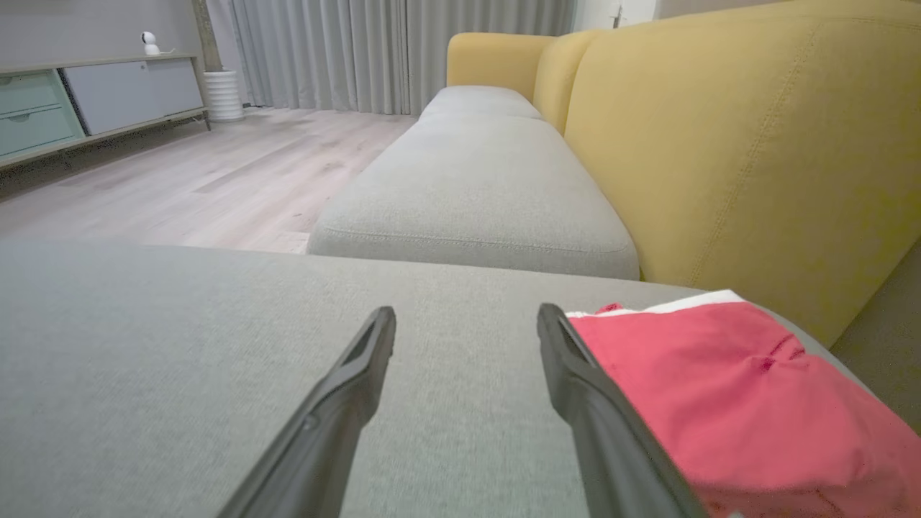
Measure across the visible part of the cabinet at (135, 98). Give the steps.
Real span ≈ 32.6 cm
Edge pixels: (127, 61), (141, 123)
Span in the image = √((141 − 127)² + (123 − 61)²) = 64 px
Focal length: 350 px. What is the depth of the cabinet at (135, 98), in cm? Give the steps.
Depth = focal length × real span ÷ span in the image = 350 × 32.6 ÷ 64 = 178.3 cm
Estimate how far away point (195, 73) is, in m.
2.336
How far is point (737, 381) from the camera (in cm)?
19.7
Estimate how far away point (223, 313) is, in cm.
30.4
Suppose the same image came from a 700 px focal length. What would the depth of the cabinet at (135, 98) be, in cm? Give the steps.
Depth = focal length × real span ÷ span in the image = 700 × 32.6 ÷ 64 = 356.6 cm
